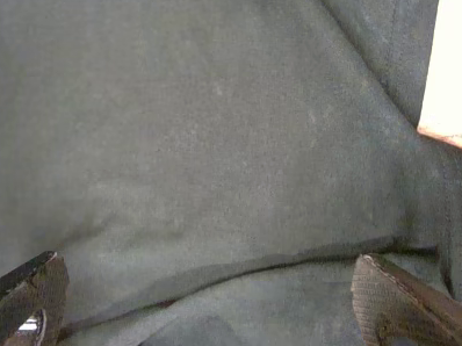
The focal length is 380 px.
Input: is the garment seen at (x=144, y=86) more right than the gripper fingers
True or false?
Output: False.
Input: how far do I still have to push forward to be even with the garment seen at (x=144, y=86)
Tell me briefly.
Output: The axial distance from the jaws to the garment seen at (x=144, y=86) is 0.181 metres.
